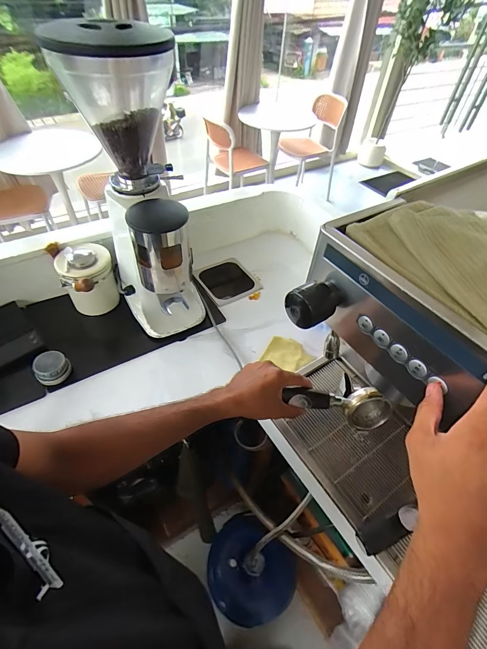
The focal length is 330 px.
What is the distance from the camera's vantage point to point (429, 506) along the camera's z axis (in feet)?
0.873

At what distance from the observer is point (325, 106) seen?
237.3cm

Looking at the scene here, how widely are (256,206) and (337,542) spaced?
0.953 m

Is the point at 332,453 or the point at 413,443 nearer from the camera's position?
the point at 413,443

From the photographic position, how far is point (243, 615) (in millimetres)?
858

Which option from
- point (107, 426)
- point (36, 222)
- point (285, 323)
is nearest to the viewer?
point (107, 426)

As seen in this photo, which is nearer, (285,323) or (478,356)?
(478,356)

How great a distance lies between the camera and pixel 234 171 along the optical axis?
2.201 meters

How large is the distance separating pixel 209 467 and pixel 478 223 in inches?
36.41

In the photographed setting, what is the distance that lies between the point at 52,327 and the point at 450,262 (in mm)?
871

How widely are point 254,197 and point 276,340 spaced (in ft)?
1.576

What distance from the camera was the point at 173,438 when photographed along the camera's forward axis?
448 millimetres

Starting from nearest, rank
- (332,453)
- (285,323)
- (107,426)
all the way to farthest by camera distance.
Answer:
(107,426) < (332,453) < (285,323)

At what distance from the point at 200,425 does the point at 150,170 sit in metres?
0.532

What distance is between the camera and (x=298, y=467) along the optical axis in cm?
61.6

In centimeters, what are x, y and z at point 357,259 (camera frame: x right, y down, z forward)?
(12.5, -7.2, 36.2)

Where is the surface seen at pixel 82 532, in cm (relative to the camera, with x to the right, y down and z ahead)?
(-17.0, 22.0, 34.9)

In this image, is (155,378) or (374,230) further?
(155,378)

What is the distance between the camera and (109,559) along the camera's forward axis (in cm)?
36.0

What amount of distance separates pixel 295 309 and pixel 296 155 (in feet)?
8.260

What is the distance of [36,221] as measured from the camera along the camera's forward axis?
1810 millimetres

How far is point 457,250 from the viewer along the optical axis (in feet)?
1.182

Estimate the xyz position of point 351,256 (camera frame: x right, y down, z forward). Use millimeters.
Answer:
(120, -76, 369)
